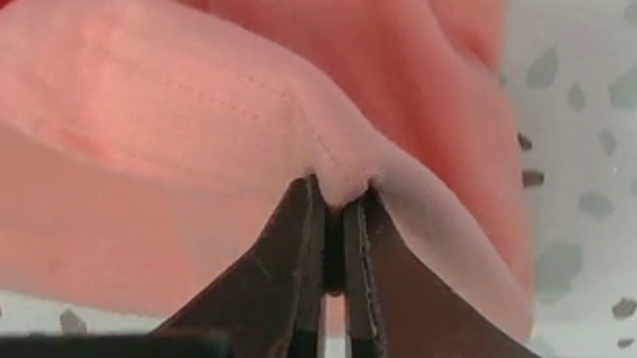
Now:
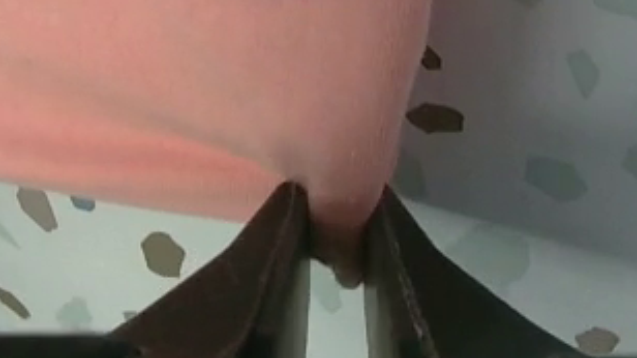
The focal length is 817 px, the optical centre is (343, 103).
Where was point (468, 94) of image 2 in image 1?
[547, 162]
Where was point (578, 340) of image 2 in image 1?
[613, 310]
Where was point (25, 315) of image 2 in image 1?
out of view
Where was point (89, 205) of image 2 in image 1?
hidden
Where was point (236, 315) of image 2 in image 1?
on the gripper
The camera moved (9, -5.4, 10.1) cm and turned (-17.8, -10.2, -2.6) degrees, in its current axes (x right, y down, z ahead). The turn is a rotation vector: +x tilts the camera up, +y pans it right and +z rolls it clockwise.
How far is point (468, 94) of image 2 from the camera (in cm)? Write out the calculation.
Same point in image 1: (547, 162)
Lens distortion: small
Without the rotation = (547, 162) rotated by (17.8, 10.2, 2.6) degrees = (722, -87)
Disparity in x = 722 - 468 = 254 px
Pixels from centre = 722 - 343 = 379 px
Depth = (focal length * move right - pixels from centre * move ahead) / disparity = (817 * 9 - 379 * 10.1) / 254 = (7353 - 3827.9) / 254 = 3525.1 / 254 = 13.9 cm
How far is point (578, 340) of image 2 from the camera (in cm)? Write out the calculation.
Same point in image 1: (613, 310)
Lens distortion: small
Without the rotation = (613, 310) rotated by (17.8, 10.2, 2.6) degrees = (770, 73)
Disparity in y = 73 - 340 = -267 px
Pixels from centre = 73 - 103 = -30 px
Depth = (focal length * move down - pixels from centre * move ahead) / disparity = (817 * (-5.4) - (-30) * 10.1) / (-267) = (-4411.8 - (-303)) / (-267) = -4108.8 / (-267) = 15.4 cm
